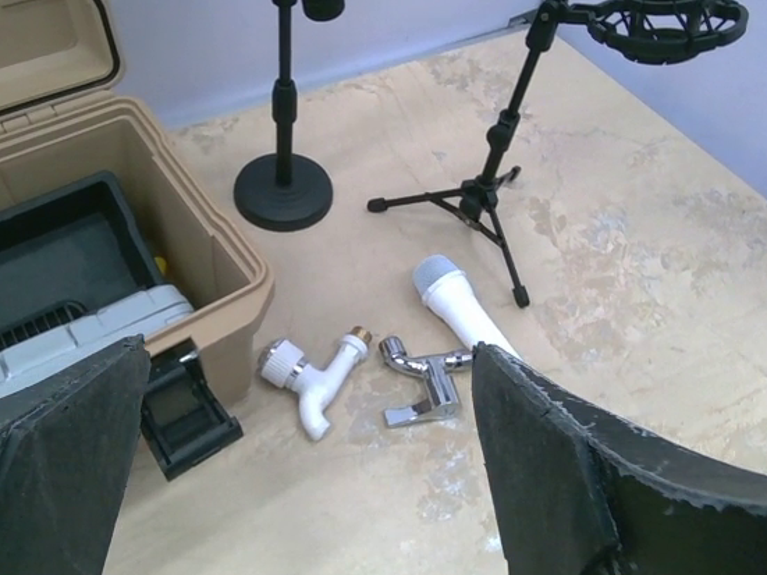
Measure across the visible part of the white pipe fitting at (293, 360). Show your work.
Actual size ~ 7.2 cm
Edges: (267, 347), (341, 386)
Apparent size = sqrt((341 - 267)**2 + (386 - 347)**2) = 84 px
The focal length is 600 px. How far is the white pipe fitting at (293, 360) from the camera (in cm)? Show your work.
Distance = focal length * actual size / apparent size = 600 * 7.2 / 84 = 51.4 cm
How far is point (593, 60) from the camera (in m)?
0.907
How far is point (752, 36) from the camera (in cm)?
71.7
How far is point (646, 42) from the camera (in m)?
0.395
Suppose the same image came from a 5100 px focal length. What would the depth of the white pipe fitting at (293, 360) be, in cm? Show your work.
Distance = focal length * actual size / apparent size = 5100 * 7.2 / 84 = 437.1 cm
